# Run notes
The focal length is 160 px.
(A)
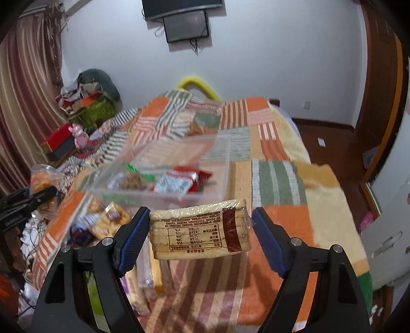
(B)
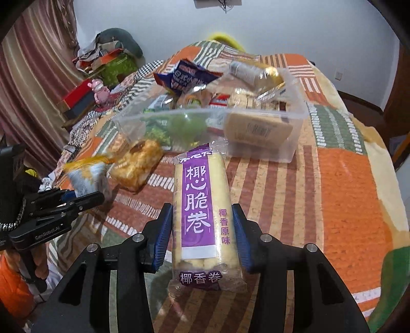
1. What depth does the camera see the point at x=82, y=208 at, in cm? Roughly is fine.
15 cm
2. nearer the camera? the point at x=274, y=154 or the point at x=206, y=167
the point at x=206, y=167
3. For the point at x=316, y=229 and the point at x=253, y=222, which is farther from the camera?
the point at x=316, y=229
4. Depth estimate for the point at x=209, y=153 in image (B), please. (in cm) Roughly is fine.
13 cm
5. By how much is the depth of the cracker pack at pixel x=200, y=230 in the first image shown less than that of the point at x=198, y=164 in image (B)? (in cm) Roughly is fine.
3 cm
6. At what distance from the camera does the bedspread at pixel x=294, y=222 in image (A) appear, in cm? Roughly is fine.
21 cm
